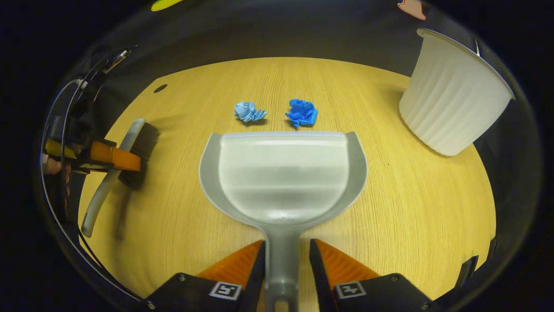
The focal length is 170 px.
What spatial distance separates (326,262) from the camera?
9.2cm

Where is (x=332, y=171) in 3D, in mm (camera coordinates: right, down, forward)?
(61, 19, 175)

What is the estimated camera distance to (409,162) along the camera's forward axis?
0.183 m

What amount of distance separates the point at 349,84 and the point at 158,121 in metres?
0.397

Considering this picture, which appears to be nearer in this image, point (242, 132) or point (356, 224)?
point (356, 224)

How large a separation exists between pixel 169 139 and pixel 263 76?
234 mm

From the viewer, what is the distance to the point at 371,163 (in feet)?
0.616

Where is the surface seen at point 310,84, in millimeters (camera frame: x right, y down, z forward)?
(62, -159, 295)

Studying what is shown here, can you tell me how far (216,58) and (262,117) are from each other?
0.371m

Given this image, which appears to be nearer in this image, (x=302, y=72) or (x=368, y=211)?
(x=368, y=211)

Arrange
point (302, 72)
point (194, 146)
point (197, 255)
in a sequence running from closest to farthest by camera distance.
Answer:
point (197, 255), point (194, 146), point (302, 72)

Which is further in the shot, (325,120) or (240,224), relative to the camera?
(325,120)

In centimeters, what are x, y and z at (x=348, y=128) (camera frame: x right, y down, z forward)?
(10.3, -4.8, 22.4)

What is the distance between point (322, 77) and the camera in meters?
0.313

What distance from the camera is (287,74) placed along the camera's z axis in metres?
0.322

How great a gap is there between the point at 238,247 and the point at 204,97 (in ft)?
0.984

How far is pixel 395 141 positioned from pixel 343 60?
34.0cm

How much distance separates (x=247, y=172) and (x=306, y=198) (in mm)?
71

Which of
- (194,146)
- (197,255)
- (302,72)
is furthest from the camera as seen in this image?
(302,72)

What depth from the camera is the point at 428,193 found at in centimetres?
15.3

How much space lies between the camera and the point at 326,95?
0.271 m

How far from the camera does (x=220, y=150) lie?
0.658 feet

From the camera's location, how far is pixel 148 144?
23.1 cm
